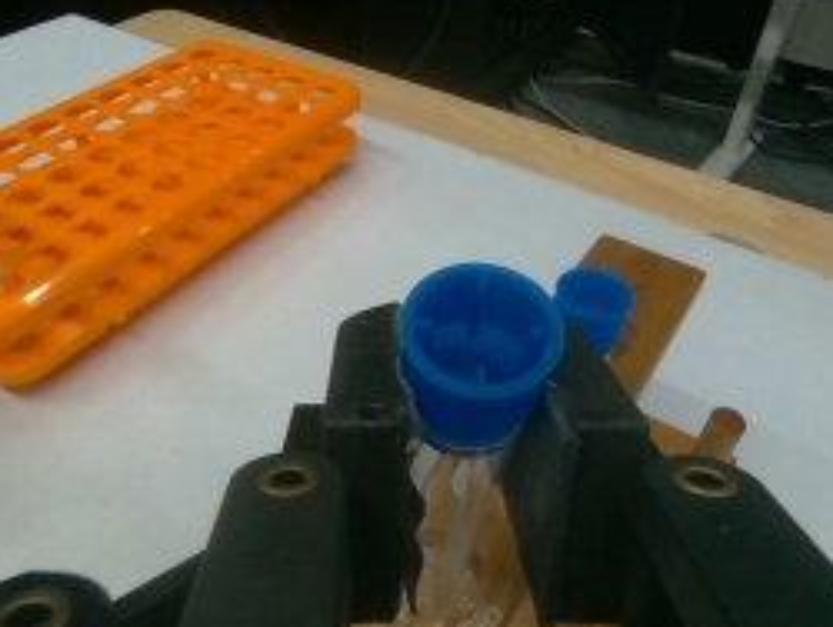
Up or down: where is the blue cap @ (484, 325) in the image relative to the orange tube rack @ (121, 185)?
down

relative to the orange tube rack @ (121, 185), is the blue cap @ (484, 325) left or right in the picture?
right

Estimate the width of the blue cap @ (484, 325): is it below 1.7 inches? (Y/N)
Y

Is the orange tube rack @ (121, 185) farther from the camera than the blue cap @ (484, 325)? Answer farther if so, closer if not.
farther

